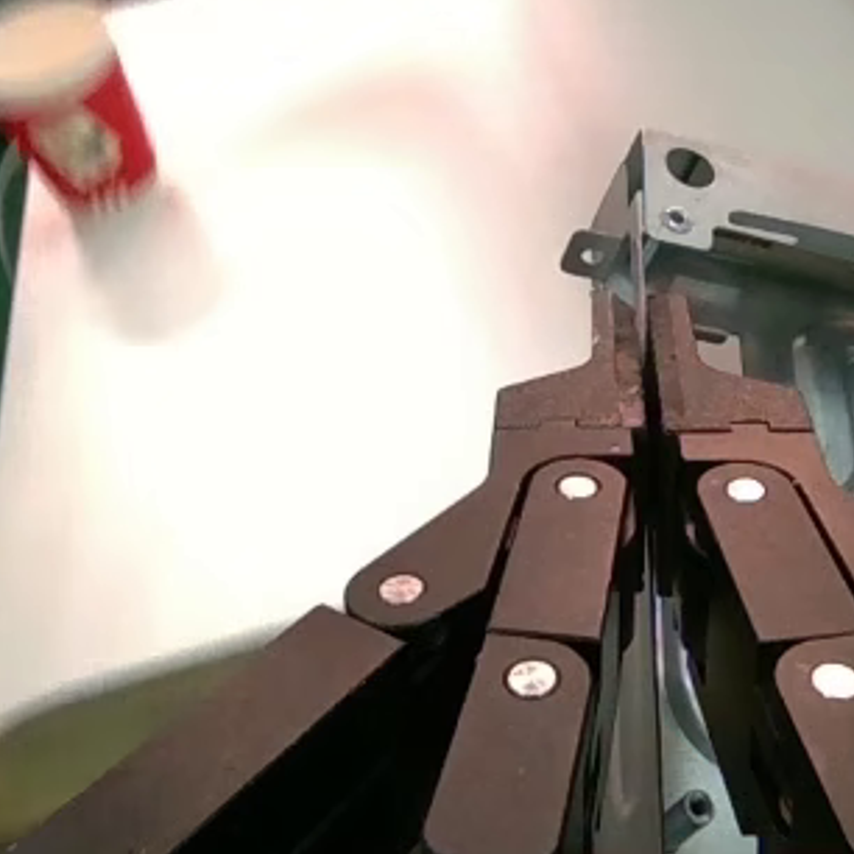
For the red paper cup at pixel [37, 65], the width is 0.070 meters.
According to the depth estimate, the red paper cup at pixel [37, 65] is 0.656 meters from the camera.
